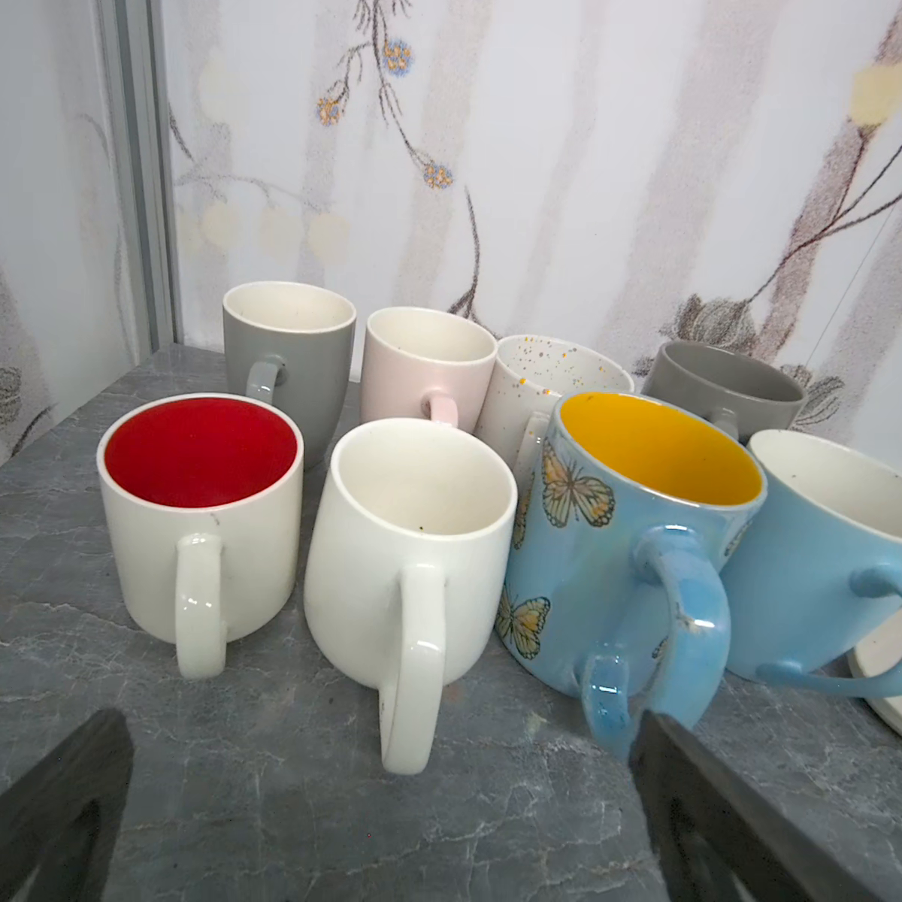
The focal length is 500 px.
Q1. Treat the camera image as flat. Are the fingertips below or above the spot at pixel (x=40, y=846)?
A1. Above.

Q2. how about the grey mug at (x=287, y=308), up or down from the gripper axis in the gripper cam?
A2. Up.

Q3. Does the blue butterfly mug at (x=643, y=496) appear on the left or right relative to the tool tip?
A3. Right.

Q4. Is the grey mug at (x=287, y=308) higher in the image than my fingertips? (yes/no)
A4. Yes.

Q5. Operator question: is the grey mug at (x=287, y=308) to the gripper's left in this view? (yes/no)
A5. Yes.

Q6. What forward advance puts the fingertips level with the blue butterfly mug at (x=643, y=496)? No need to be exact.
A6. 87 mm.

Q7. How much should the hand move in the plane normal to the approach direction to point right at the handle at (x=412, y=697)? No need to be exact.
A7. Right 10 mm and down 54 mm.

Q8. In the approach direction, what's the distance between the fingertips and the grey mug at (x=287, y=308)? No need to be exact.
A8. 276 mm.

